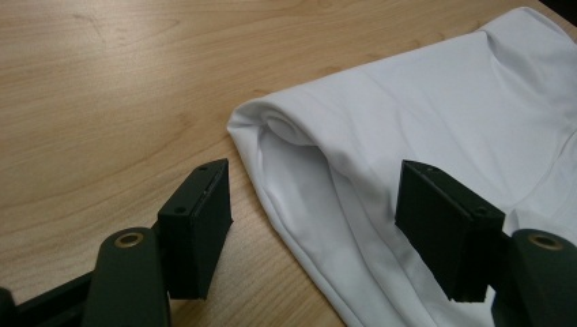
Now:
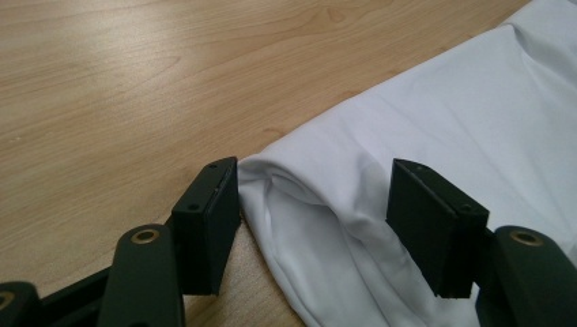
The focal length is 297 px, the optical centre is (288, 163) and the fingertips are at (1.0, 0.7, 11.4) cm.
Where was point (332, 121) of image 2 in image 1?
[323, 88]
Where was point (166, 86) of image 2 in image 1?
[165, 44]
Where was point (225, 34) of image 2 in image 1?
[222, 6]
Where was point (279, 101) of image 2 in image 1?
[269, 68]
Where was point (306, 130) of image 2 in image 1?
[300, 89]
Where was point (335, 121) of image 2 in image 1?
[326, 88]
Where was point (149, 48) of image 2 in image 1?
[150, 9]
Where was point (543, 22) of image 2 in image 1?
[513, 33]
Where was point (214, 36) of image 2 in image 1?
[212, 6]
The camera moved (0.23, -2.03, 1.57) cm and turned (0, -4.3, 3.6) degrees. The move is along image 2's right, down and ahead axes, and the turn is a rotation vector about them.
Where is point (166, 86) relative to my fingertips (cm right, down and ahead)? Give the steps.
Match in image 1: (165, 44)
Lens distortion: small
Corrected for the turn = (165, 44) rotated by (0, 4.3, -3.6) degrees = (183, 54)
Parallax in y = 54 - 86 = -32 px
Pixels from centre = 54 - 163 = -109 px
Depth = (focal length × move down - pixels from centre × move ahead) / parallax = (297 × (-2.03) - (-109) × 1.57) / (-32) = (-602.91 - (-171.13)) / (-32) = -431.78 / (-32) = 13.5 cm
Right of the camera = (x - centre x) × depth / focal length = (166 - 288) × 13.5 / 297 = -5.5 cm
Down from the camera = (y - centre y) × depth / focal length = (86 - 163) × 13.5 / 297 = -3.5 cm
From the fingertips = (right, down, depth) - fingertips = (-5.5, -3.5, 13.5) - (1.0, 0.7, 11.4) = (-6.5, -4.2, 2.1) cm
Is that point where the fingertips would close? no
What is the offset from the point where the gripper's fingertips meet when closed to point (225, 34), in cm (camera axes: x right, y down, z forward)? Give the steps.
Match in image 1: (222, 6)
Lens distortion: small
Corrected for the turn = (222, 6) rotated by (0, 4.3, -3.6) degrees = (236, 12)
Parallax in y = 12 - 34 = -22 px
Pixels from centre = 12 - 163 = -151 px
Depth = (focal length × move down - pixels from centre × move ahead) / parallax = (297 × (-2.03) - (-151) × 1.57) / (-22) = (-602.91 - (-237.07)) / (-22) = -365.84 / (-22) = 16.6 cm
Right of the camera = (x - centre x) × depth / focal length = (225 - 288) × 16.6 / 297 = -3.5 cm
Down from the camera = (y - centre y) × depth / focal length = (34 - 163) × 16.6 / 297 = -7.2 cm
From the fingertips = (right, down, depth) - fingertips = (-3.5, -7.2, 16.6) - (1.0, 0.7, 11.4) = (-4.5, -7.9, 5.2) cm
Is that point where the fingertips would close? no
